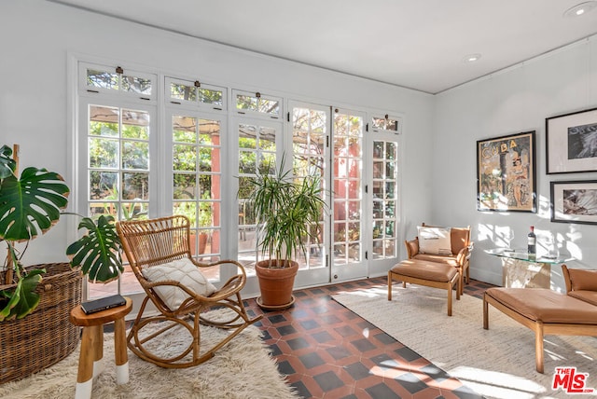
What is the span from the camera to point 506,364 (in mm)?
2143

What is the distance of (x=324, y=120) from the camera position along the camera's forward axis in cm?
401

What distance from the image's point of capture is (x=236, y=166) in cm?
342

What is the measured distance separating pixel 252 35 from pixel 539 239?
4.13 meters

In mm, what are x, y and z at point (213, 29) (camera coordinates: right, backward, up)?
(-884, -3037, 1762)

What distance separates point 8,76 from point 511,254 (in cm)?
510

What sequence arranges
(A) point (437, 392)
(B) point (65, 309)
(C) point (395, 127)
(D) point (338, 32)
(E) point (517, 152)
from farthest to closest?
(C) point (395, 127)
(E) point (517, 152)
(D) point (338, 32)
(B) point (65, 309)
(A) point (437, 392)

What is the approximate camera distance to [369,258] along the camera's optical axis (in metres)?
4.37

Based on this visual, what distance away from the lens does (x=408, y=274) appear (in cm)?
325

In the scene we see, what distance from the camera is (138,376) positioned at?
2.00m

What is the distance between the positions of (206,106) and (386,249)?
3266 millimetres

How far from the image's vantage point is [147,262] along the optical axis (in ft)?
8.44

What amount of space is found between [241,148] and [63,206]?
5.96ft

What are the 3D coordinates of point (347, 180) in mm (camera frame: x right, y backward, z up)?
(700, -4195, 273)

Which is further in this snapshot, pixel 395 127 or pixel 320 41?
pixel 395 127

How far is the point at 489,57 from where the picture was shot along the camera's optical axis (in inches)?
143

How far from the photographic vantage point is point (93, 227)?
2.39 metres

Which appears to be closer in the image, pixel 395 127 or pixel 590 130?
pixel 590 130

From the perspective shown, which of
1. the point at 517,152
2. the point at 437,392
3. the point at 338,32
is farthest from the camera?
the point at 517,152

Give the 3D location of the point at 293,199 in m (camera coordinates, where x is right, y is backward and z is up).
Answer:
(-0.06, -3.26, -0.01)

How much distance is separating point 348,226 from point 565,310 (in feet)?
8.08

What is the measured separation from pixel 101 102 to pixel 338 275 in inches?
135
